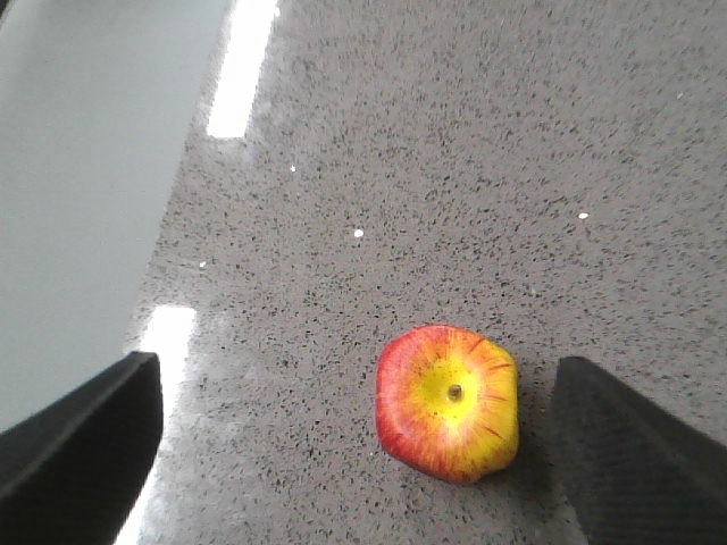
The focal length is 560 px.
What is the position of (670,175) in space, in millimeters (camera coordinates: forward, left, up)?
(351, -192, 49)

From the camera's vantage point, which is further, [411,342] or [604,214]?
[604,214]

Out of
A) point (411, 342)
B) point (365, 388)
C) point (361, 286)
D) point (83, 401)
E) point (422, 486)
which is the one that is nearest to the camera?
point (83, 401)

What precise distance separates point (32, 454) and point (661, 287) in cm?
32.3

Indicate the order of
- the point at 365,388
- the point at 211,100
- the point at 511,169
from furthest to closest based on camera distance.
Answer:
1. the point at 211,100
2. the point at 511,169
3. the point at 365,388

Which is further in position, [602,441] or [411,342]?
[411,342]

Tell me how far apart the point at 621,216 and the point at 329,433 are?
215 millimetres

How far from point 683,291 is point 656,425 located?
26.8 cm

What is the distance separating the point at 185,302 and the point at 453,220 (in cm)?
17.2

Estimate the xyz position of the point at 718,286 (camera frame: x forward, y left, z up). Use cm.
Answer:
(31.7, -20.0, -1.8)

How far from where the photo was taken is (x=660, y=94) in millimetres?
378

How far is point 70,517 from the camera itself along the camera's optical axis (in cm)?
8.3

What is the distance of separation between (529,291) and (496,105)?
0.139 meters

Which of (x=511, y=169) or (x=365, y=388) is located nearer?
(x=365, y=388)

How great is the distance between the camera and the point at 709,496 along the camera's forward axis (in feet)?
0.225

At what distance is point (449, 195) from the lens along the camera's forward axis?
1.174 feet

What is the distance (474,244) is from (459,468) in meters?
0.147

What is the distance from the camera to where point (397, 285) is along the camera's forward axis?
0.334 meters

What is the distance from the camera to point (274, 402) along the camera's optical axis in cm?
31.0

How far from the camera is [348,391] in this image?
30.9 centimetres

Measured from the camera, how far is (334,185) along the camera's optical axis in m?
0.369

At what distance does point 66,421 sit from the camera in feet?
0.285

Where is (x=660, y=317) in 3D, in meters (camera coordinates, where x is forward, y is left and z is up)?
(0.312, -0.165, -0.035)
